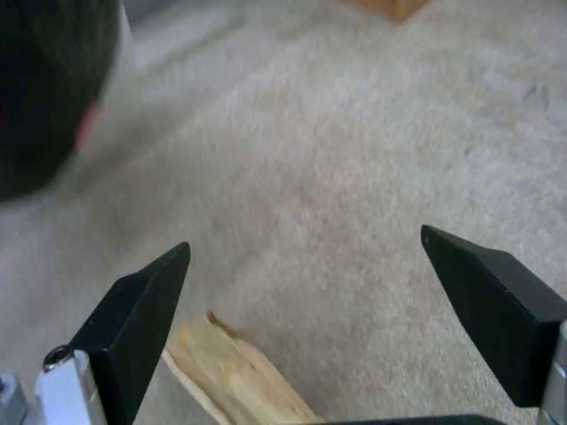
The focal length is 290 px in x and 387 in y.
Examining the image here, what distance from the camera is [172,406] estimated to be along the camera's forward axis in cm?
26.1

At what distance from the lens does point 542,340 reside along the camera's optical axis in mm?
73

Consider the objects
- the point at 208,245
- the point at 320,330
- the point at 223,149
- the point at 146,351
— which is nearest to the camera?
the point at 146,351

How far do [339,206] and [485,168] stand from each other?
0.690ft

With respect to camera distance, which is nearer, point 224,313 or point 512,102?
point 224,313

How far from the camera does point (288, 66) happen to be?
0.57 m

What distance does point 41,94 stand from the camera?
158 mm

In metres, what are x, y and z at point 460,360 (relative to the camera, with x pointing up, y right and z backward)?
(-0.105, 0.164, -0.269)

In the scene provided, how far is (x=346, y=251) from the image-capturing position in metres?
0.34

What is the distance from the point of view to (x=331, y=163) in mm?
421

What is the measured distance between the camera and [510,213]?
0.35 m

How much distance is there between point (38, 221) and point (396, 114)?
53.6 cm

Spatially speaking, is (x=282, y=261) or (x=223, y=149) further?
(x=223, y=149)

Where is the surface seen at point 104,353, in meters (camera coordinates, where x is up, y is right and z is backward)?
(-0.027, -0.045, -0.073)

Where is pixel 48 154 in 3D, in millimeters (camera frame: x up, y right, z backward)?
(25, -139, -172)

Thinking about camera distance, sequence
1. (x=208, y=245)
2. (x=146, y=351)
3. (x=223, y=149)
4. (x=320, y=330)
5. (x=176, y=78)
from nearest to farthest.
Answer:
(x=146, y=351) < (x=320, y=330) < (x=208, y=245) < (x=223, y=149) < (x=176, y=78)

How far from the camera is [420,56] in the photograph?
0.57m

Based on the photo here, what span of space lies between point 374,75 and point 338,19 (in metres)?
0.20

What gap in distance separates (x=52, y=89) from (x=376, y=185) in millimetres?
345

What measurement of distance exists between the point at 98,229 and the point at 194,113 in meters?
0.21

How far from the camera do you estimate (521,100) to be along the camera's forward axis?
476 mm

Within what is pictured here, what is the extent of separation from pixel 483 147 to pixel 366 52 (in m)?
0.27

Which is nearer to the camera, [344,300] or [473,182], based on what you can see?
[344,300]
